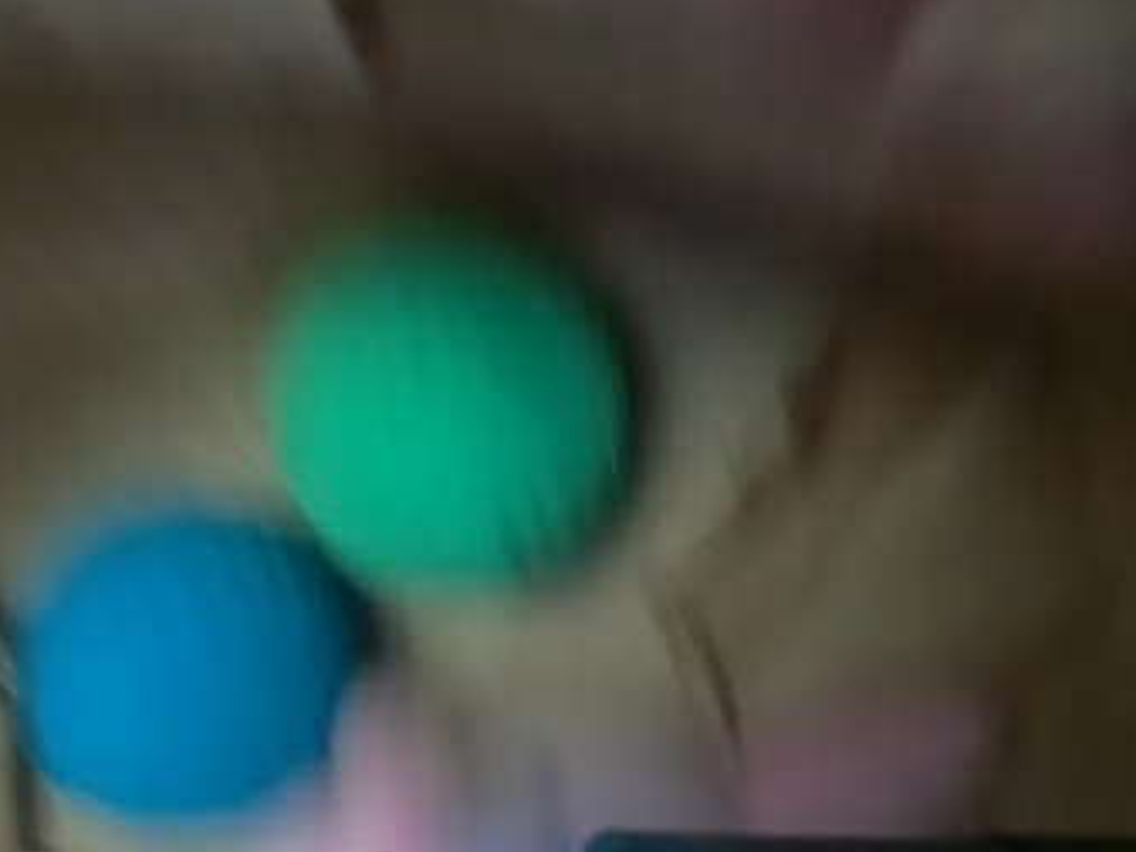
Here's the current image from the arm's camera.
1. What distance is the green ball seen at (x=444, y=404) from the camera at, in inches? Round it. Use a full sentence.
The estimated depth of the green ball seen at (x=444, y=404) from the camera is 4 in.
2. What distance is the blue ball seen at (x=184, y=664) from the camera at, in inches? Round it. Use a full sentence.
The estimated depth of the blue ball seen at (x=184, y=664) from the camera is 5 in.
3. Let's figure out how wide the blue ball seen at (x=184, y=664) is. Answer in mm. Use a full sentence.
For the blue ball seen at (x=184, y=664), the width is 40 mm.
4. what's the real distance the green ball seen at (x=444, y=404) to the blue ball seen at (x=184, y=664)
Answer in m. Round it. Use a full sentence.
The green ball seen at (x=444, y=404) and the blue ball seen at (x=184, y=664) are 0.04 m apart.
